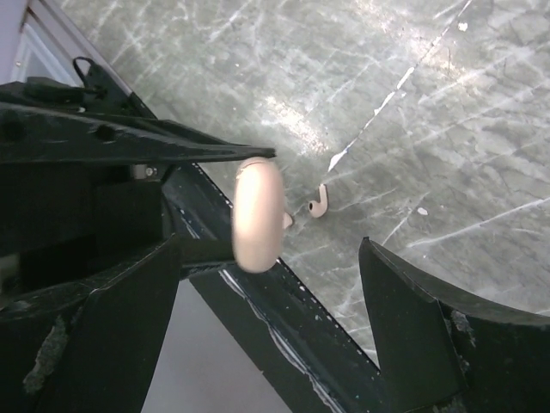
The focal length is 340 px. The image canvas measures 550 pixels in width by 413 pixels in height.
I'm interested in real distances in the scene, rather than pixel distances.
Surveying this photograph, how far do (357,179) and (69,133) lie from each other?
0.743ft

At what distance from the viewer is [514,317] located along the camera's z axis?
64mm

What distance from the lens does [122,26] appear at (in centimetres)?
43.3

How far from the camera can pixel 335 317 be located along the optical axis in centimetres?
32.9

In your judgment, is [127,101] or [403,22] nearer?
[403,22]

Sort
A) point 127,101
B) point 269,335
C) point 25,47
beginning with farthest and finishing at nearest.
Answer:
point 25,47
point 127,101
point 269,335

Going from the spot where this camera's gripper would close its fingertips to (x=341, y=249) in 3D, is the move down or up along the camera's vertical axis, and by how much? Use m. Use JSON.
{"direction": "down", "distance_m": 0.023}

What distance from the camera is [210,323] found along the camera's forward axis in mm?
410

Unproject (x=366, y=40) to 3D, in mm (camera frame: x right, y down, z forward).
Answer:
(72, -139, 285)

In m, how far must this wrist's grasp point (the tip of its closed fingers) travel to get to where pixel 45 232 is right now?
0.10

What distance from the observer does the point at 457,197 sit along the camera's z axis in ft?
0.87

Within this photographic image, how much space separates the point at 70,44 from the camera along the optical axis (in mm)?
490

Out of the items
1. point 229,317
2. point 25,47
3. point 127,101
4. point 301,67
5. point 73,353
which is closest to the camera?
point 73,353

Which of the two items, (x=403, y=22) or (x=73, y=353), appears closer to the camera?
(x=73, y=353)

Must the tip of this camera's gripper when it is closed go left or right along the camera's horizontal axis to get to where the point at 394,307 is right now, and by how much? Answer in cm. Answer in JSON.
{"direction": "right", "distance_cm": 3.9}

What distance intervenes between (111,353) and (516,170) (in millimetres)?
273

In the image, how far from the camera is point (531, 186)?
240 mm

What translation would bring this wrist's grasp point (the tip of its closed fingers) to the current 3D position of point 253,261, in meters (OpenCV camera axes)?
(-0.007, 0.008, 0.006)

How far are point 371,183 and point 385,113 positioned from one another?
0.06m

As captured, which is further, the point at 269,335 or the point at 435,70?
the point at 269,335

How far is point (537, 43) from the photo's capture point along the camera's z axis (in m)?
0.23

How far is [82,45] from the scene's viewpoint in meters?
0.48

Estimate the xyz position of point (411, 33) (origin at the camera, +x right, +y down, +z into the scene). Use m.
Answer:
(0.104, -0.136, 0.267)

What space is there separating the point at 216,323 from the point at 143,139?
1.001 feet

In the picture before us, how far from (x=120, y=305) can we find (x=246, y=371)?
0.34 m

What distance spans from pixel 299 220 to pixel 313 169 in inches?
2.10

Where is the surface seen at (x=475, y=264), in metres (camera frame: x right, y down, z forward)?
(0.153, 0.047, 0.263)
